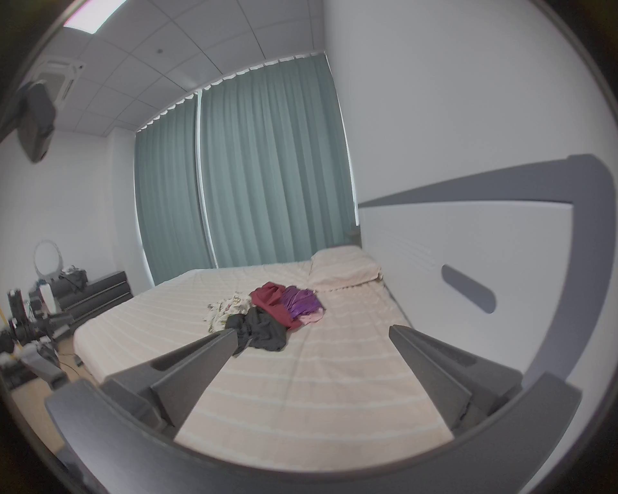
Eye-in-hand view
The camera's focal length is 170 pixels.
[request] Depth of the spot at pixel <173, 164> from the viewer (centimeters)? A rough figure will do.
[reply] Roughly 180 cm.
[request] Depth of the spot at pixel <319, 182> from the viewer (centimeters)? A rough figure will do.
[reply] Roughly 172 cm.
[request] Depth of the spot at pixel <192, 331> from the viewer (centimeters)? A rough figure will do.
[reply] Roughly 62 cm.
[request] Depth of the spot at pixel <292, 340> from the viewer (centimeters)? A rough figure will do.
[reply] Roughly 54 cm.
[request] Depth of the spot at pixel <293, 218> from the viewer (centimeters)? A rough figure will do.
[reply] Roughly 181 cm.
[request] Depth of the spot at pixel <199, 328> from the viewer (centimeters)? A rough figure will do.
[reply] Roughly 64 cm.
